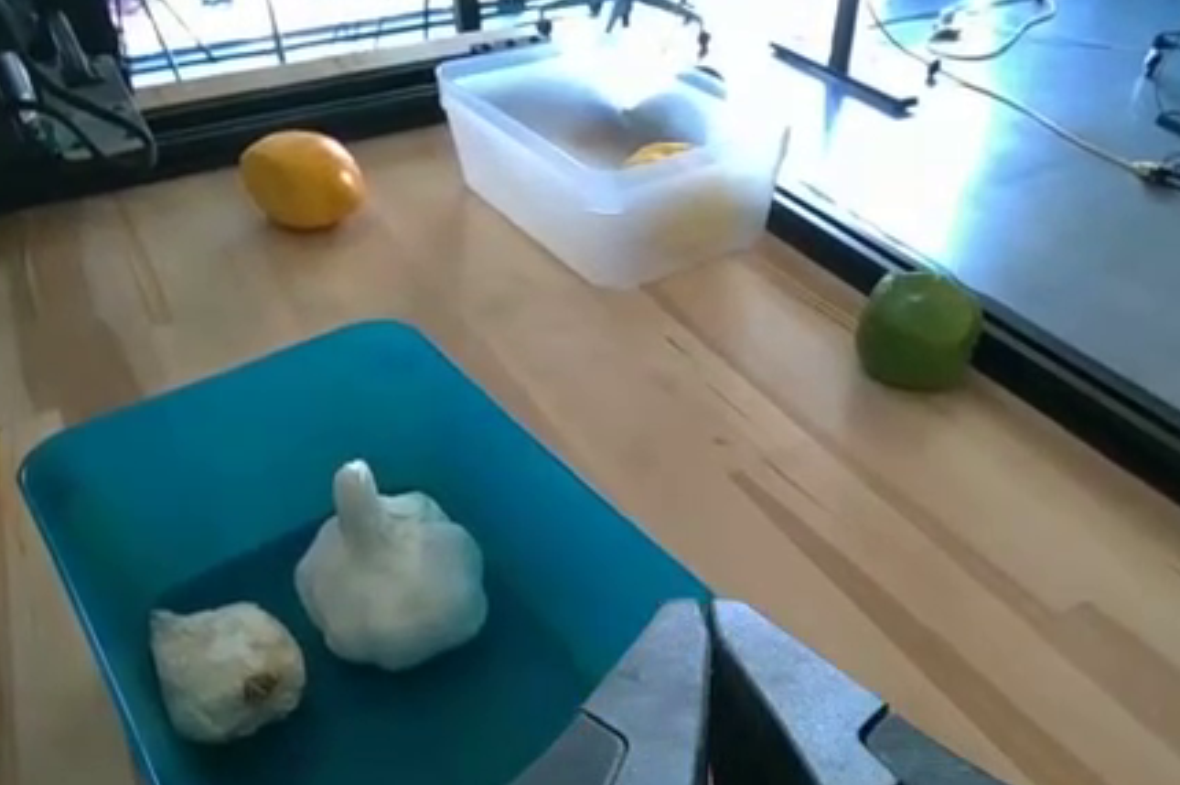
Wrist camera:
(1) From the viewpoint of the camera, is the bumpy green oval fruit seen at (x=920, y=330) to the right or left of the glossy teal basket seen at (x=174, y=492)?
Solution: Right.
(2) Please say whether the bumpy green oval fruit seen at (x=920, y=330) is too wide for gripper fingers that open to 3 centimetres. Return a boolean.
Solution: True
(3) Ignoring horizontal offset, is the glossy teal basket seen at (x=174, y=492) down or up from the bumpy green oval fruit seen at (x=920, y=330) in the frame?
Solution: Down.
